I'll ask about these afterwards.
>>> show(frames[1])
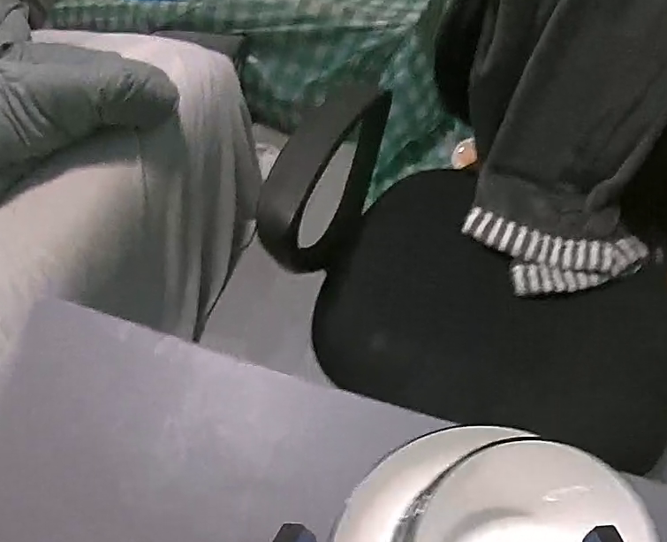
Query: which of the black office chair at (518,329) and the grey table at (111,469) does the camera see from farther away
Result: the black office chair
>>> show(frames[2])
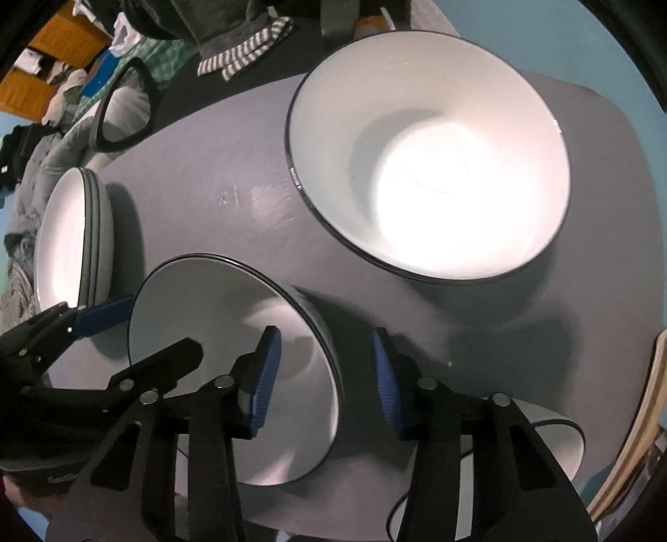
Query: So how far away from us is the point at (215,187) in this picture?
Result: approximately 153 millimetres
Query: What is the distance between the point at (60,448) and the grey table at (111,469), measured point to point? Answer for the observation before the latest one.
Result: approximately 41 millimetres
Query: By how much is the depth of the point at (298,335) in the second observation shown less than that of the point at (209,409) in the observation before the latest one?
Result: 182 millimetres
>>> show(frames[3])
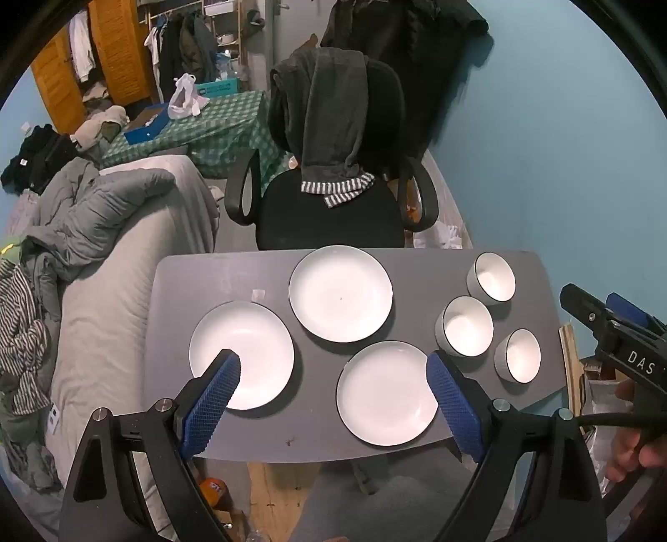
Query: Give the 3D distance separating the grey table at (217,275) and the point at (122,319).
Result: approximately 489 millimetres
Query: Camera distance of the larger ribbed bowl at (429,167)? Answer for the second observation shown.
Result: approximately 118 millimetres
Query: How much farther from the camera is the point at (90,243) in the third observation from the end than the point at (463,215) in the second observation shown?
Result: 636 millimetres
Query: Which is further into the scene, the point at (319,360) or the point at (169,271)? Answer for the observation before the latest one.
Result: the point at (319,360)
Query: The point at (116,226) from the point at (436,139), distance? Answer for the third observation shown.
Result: approximately 1349 millimetres
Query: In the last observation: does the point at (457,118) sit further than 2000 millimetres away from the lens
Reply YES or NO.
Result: NO
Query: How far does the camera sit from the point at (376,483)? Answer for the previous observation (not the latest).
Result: approximately 127 millimetres
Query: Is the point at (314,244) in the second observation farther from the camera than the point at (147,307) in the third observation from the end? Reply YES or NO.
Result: NO
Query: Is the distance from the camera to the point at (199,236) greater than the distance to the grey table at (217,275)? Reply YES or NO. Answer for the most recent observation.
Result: YES
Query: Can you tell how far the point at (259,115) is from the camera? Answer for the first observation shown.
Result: approximately 1420 millimetres
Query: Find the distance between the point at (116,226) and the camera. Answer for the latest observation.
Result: approximately 654 millimetres
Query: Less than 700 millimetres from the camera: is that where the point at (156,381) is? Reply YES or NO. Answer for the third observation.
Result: YES
